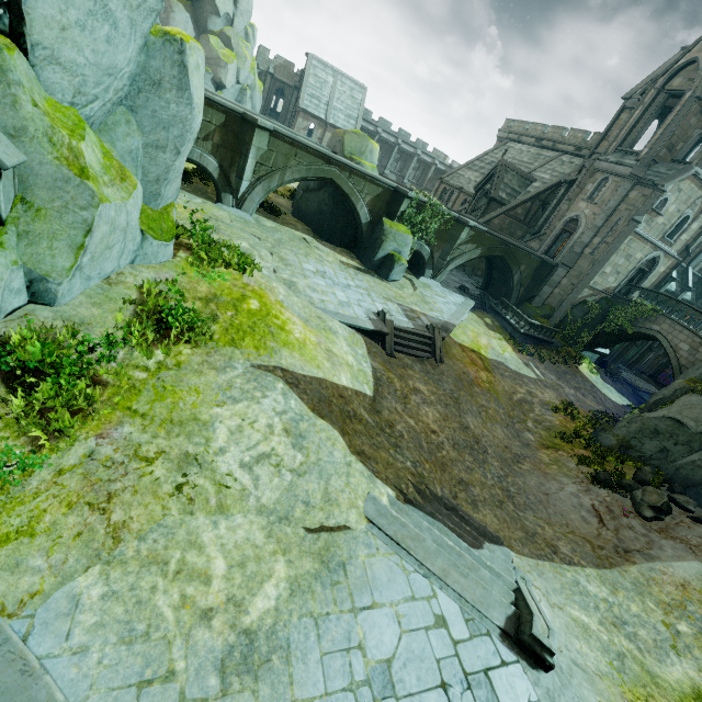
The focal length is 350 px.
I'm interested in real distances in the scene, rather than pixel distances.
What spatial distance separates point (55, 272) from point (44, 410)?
281 cm

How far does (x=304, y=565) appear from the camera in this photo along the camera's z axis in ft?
20.1

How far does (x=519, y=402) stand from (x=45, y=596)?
65.7 ft

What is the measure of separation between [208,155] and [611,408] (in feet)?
99.6

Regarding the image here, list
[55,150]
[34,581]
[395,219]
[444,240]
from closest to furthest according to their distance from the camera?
1. [34,581]
2. [55,150]
3. [395,219]
4. [444,240]

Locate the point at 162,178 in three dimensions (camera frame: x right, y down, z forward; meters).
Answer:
(-5.20, -4.78, 9.71)

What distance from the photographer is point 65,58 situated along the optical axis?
6727 mm

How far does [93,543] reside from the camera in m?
5.06

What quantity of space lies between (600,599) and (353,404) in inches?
327

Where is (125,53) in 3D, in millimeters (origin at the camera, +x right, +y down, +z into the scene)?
(-4912, -6489, 7648)

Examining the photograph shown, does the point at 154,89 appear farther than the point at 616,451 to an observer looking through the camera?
No

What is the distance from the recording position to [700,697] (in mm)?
7676

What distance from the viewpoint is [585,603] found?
9031 millimetres

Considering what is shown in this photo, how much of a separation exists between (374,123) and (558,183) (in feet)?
100

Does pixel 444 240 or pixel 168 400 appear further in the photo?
pixel 444 240

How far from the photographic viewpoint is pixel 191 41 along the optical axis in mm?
8523

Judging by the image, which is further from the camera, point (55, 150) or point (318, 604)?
point (55, 150)

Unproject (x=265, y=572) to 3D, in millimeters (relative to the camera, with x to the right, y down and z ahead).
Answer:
(-1402, 3645, 5789)

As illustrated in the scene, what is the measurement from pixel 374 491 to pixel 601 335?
1176 inches

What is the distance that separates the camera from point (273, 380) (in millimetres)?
8531

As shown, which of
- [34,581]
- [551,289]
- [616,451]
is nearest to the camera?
[34,581]

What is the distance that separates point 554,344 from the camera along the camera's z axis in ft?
93.2

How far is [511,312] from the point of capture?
30.2 m
